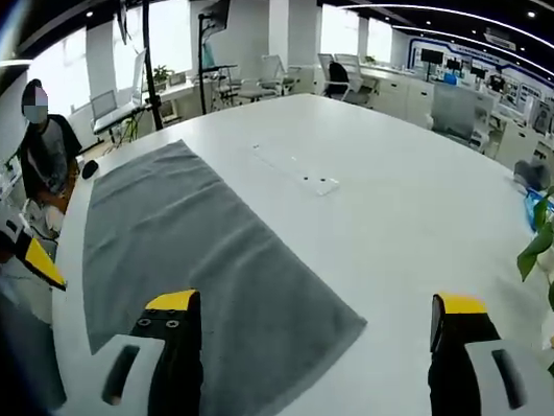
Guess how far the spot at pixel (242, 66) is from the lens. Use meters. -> 4.19 m.
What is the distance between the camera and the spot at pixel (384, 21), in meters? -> I'd estimate 4.29 m.
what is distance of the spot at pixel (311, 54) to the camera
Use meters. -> Around 3.93 m.
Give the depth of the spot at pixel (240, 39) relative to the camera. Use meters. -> Roughly 3.80 m from the viewpoint.
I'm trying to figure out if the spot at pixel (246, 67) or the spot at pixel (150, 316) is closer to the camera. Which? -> The spot at pixel (150, 316), it seems.
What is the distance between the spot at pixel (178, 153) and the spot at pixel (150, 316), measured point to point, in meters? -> Somewhere around 0.58 m.
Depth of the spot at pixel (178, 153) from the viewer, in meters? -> Close to 0.57 m.
